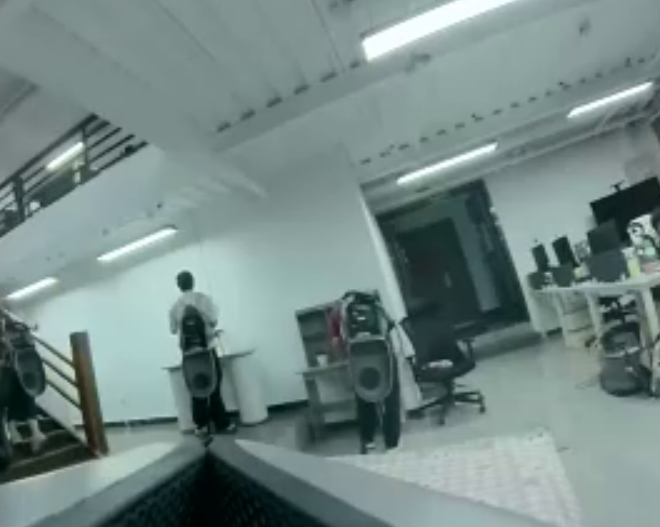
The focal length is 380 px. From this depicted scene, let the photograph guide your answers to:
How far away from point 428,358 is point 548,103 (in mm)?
3134

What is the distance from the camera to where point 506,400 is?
328.0 cm

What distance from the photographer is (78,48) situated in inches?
63.77

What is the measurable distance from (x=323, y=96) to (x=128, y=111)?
1.451 m

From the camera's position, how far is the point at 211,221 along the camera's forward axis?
13.166 feet

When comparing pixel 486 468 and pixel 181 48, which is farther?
pixel 181 48

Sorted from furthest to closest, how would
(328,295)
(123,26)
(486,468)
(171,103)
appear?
(328,295) → (171,103) → (123,26) → (486,468)

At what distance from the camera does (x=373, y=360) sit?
2.749 meters

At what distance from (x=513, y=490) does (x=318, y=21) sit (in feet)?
8.215

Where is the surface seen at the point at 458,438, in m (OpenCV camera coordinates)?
(0.992, 1.262, 2.750)

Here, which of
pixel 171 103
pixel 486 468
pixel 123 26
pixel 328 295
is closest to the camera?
pixel 486 468

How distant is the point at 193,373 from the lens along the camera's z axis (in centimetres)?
302.4

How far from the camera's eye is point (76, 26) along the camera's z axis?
4.982 feet

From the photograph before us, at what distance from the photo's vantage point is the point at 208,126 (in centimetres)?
288.3

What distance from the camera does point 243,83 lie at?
253.9 centimetres

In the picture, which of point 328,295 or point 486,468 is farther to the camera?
point 328,295

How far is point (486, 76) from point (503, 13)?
36.30 inches

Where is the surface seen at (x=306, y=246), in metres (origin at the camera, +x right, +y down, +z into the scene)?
(-0.241, -0.182, 3.994)

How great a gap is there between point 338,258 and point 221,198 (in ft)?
4.722

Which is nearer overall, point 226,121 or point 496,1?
point 496,1

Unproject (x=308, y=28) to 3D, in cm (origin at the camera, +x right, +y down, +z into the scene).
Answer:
(-6.4, -150.5, 224.1)

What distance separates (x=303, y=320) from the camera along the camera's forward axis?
3766 mm

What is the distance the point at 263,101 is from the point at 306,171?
4.214 feet
